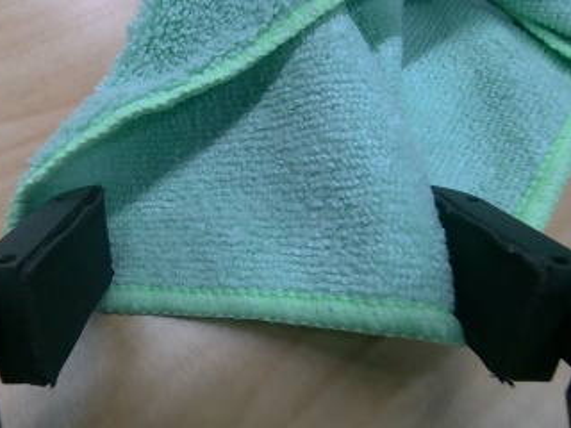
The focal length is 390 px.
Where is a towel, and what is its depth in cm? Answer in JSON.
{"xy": [275, 122], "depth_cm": 8.5}
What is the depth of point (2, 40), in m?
0.13
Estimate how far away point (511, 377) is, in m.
0.07
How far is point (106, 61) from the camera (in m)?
0.13
